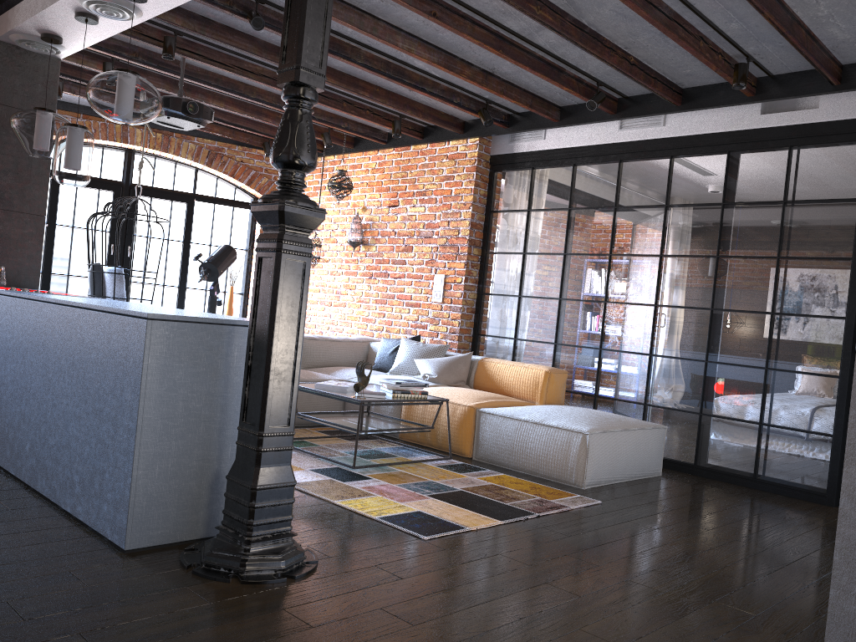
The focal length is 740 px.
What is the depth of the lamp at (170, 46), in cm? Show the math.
Endpoints: (171, 34), (168, 60)
True span ≈ 18.1 cm
Span in pixels = √((171 - 168)² + (60 - 34)²) = 26 px
Distance = focal length · true span / span in pixels = 740 · 18.1 / 26 = 515.2 cm
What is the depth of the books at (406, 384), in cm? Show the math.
Endpoints: (379, 385), (427, 384)
True span ≈ 30.4 cm
Span in pixels = √((427 - 379)² + (385 - 384)²) = 48 px
Distance = focal length · true span / span in pixels = 740 · 30.4 / 48 = 468.7 cm
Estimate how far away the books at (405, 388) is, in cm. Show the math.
Endpoints: (381, 386), (423, 389)
True span ≈ 27.7 cm
Span in pixels = √((423 - 381)² + (389 - 386)²) = 42 px
Distance = focal length · true span / span in pixels = 740 · 27.7 / 42 = 488.0 cm
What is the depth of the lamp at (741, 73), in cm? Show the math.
Endpoints: (742, 62), (740, 90)
True span ≈ 17.2 cm
Span in pixels = √((742 - 740)² + (90 - 62)²) = 28 px
Distance = focal length · true span / span in pixels = 740 · 17.2 / 28 = 454.6 cm
